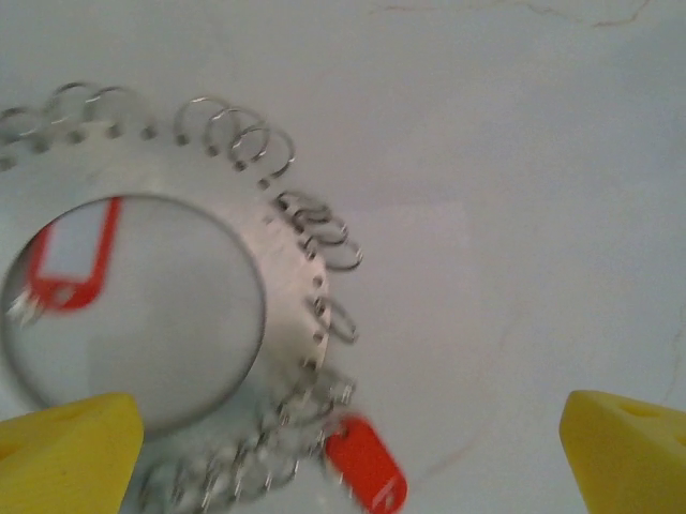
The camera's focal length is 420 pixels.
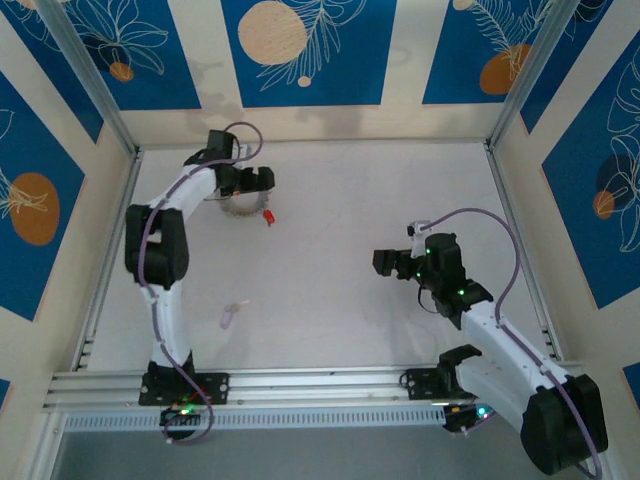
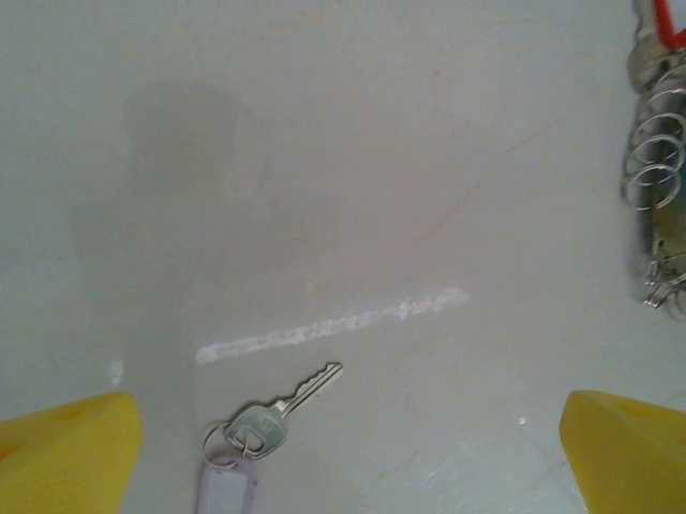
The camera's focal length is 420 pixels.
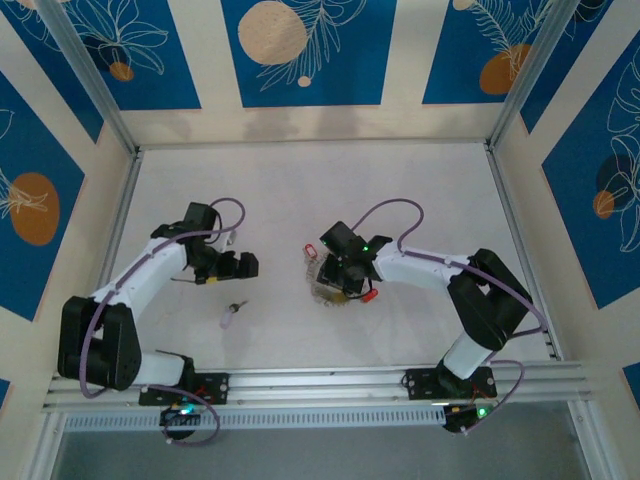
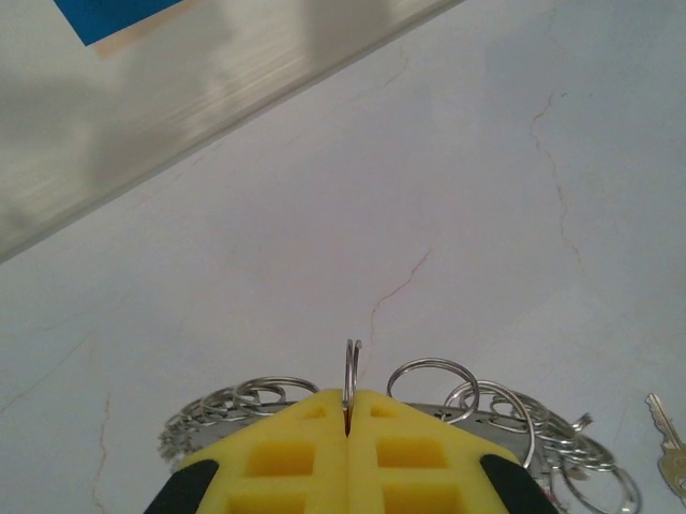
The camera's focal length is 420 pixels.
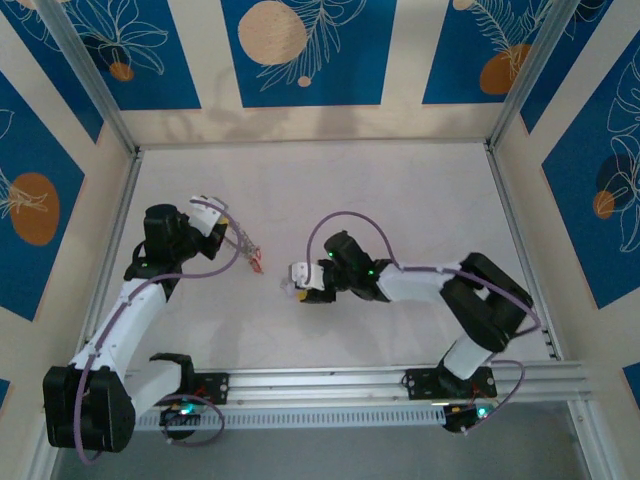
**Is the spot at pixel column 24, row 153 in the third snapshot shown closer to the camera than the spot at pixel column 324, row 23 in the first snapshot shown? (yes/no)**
yes

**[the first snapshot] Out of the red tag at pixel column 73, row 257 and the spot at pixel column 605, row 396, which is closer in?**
spot at pixel column 605, row 396

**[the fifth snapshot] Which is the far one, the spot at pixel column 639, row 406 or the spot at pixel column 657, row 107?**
spot at pixel column 657, row 107

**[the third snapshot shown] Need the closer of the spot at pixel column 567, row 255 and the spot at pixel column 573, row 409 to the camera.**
spot at pixel column 573, row 409

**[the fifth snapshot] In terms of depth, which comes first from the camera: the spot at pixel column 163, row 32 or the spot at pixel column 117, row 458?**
spot at pixel column 117, row 458

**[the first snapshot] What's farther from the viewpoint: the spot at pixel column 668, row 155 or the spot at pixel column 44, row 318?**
spot at pixel column 668, row 155

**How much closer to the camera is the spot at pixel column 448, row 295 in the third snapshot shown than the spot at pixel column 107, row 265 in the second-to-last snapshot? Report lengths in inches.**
8.3

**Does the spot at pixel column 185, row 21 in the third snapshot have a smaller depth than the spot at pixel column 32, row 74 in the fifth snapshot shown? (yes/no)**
yes

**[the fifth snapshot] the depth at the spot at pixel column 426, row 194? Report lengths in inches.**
14.7

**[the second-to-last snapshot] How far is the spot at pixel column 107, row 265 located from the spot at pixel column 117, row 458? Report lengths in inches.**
7.2

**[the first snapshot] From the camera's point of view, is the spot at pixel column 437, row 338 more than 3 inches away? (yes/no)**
yes

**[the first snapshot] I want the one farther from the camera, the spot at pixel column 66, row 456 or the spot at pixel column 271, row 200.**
spot at pixel column 271, row 200

